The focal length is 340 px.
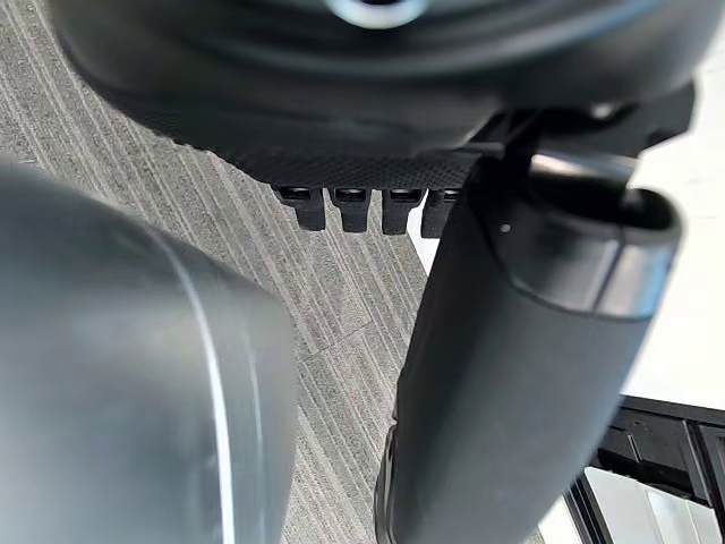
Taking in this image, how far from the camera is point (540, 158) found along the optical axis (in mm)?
46

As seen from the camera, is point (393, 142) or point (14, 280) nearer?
point (393, 142)

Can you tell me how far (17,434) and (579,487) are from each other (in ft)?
2.40

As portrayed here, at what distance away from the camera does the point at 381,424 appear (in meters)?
0.61

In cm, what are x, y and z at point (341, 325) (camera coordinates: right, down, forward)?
(-6.4, 6.7, 59.5)

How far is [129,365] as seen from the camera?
14.1 cm

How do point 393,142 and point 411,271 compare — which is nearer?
point 393,142

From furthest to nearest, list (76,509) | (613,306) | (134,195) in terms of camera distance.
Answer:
(134,195) > (76,509) > (613,306)

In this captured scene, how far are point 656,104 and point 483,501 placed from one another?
0.07 m

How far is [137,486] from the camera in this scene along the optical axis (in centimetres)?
12.4

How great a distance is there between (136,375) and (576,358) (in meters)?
0.16

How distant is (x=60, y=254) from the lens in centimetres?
15.4

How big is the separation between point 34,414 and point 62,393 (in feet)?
0.04

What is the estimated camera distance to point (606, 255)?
3.8cm

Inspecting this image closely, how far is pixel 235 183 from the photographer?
541 millimetres

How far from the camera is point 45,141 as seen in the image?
444 millimetres

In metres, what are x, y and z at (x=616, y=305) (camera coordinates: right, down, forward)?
(0.028, 0.002, 0.040)

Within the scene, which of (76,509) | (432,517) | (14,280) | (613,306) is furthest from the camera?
(14,280)

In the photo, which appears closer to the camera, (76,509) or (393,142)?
(393,142)

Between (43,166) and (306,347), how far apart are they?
1.421ft

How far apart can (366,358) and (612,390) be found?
0.58m

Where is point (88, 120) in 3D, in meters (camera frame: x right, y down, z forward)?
(-0.400, -0.231, 0.464)

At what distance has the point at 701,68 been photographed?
0.26 m
